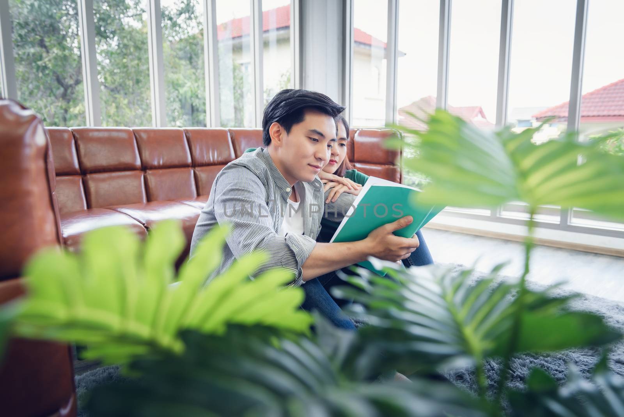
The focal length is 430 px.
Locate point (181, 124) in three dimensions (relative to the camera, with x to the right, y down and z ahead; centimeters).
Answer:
(-126, -81, 412)

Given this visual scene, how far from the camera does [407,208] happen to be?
1223 millimetres

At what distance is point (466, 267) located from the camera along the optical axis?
2.85 metres

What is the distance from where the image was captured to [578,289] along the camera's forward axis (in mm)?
2434

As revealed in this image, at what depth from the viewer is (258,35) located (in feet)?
15.3

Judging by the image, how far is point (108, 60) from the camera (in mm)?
3547

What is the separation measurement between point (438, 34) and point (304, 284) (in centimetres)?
381

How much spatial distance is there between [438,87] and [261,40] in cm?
198

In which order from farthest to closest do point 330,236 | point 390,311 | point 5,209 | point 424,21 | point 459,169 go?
1. point 424,21
2. point 330,236
3. point 5,209
4. point 390,311
5. point 459,169

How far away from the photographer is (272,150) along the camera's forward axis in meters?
1.51

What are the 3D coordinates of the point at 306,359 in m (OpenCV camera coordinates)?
(0.00, 0.12, 0.33)

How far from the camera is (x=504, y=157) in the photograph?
358mm

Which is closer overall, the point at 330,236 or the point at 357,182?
the point at 330,236

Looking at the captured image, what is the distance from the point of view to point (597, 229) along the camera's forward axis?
11.0 feet

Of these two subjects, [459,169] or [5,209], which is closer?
[459,169]

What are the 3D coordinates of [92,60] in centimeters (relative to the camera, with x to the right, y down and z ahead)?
(-176, -118, 342)

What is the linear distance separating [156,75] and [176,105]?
1.05 feet

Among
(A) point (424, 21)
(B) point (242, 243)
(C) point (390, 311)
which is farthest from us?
(A) point (424, 21)

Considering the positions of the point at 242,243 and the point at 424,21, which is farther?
the point at 424,21

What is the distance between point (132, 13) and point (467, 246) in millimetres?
3457

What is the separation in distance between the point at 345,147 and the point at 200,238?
3.66 ft

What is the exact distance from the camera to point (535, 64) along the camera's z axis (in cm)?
370

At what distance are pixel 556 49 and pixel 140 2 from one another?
11.6 feet
